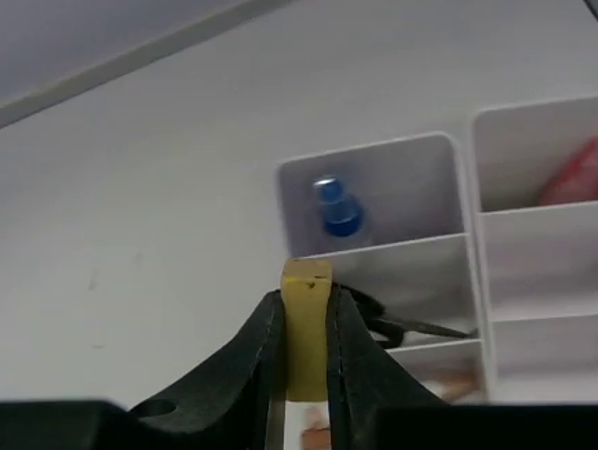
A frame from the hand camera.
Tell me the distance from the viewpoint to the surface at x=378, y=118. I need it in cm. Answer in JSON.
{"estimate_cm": 42.8}

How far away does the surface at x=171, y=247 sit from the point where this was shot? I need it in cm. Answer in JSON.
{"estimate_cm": 43.7}

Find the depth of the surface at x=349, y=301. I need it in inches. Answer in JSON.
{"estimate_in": 5.3}

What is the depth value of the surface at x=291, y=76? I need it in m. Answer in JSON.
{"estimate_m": 0.462}

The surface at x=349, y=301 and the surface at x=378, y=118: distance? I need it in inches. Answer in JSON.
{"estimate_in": 12.4}

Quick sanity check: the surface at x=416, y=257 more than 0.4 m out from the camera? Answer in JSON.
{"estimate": false}

